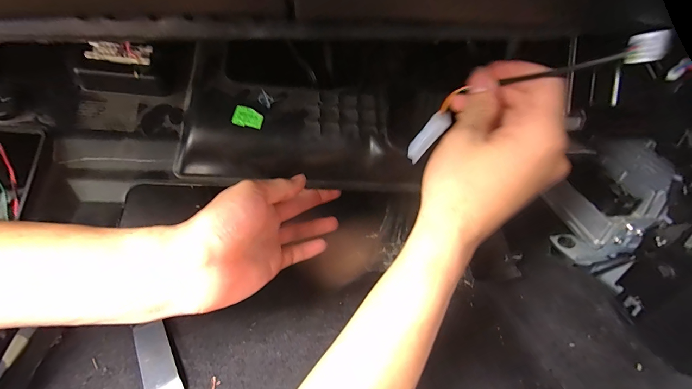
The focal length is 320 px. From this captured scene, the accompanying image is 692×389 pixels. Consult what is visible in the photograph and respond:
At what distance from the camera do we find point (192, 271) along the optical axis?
0.193 m

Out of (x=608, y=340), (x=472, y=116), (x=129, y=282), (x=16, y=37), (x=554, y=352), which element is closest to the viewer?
(x=16, y=37)

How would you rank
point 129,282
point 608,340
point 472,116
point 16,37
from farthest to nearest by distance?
1. point 608,340
2. point 472,116
3. point 129,282
4. point 16,37

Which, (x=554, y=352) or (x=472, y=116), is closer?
(x=472, y=116)

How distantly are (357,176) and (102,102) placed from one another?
0.238 m

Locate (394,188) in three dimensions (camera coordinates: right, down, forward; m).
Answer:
(0.050, -0.006, 0.329)

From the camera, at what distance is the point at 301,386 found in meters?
0.216

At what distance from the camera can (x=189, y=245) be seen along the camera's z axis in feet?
0.639

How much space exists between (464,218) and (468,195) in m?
0.014

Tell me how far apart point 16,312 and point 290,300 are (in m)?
0.245

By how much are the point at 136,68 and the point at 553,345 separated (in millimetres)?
458

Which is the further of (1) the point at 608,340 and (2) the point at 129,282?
(1) the point at 608,340

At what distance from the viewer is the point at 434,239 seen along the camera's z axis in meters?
0.195

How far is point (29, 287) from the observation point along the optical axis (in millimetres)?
172

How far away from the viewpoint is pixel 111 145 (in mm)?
275

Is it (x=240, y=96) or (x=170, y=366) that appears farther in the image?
(x=170, y=366)

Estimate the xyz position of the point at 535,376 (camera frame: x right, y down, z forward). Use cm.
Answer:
(18.6, 17.9, 31.4)

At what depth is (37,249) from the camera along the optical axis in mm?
174

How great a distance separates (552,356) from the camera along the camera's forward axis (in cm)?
30.8

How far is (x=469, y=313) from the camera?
365 millimetres

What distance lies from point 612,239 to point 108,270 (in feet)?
1.294

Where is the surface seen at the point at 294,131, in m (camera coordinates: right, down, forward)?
(-0.045, -0.056, 0.282)

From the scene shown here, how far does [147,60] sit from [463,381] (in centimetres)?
41.6
